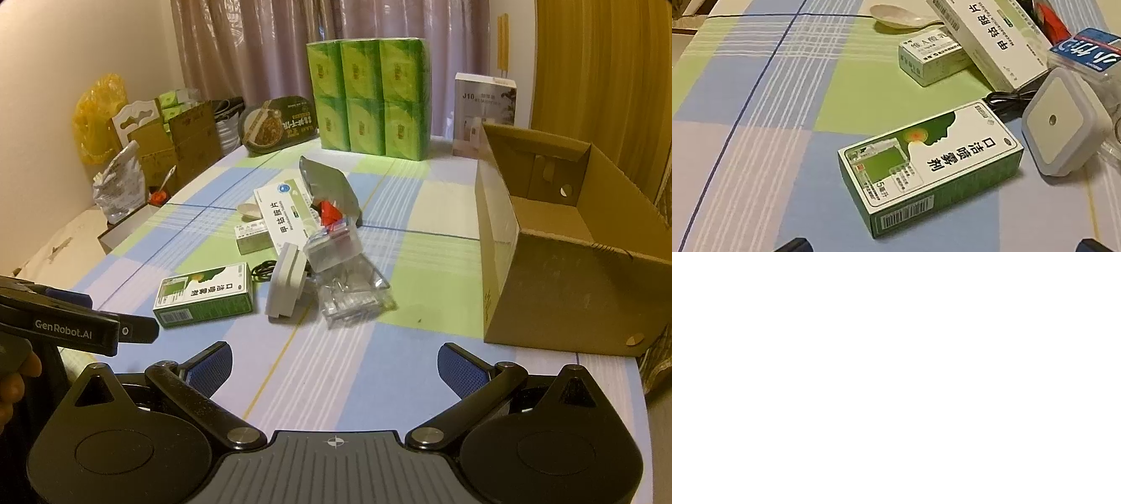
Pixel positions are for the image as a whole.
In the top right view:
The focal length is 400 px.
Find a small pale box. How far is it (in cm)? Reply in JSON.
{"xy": [934, 59], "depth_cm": 33.5}
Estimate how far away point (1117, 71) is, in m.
0.271
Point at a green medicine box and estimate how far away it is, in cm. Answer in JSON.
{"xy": [931, 169], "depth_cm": 25.1}
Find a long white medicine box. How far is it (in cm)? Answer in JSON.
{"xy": [986, 30], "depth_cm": 33.2}
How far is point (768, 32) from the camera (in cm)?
39.4
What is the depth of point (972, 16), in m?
0.333
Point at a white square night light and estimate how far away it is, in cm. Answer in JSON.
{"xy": [1062, 129], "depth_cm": 26.9}
